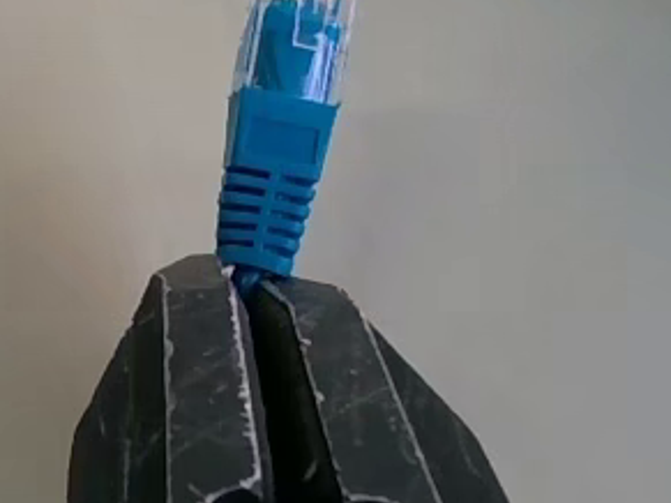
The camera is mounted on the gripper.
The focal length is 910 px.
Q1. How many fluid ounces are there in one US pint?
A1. There are 16 US fluid ounces in one US pint.

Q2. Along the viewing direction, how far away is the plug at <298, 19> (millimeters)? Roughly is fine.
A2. around 100 mm

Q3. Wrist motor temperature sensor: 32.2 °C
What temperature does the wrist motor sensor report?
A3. 32.2 °C

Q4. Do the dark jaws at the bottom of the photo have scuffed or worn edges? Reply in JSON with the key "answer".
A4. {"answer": "yes"}

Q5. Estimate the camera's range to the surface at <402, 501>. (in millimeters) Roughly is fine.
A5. around 63 mm

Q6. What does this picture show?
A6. A pair of dark gripper jaws holds a blue cable with a clear-tipped connector in front of a plain, pale background.

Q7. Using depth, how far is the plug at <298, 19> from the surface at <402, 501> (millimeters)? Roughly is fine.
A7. around 56 mm

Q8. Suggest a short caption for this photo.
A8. Gripper holding a blue cable connector

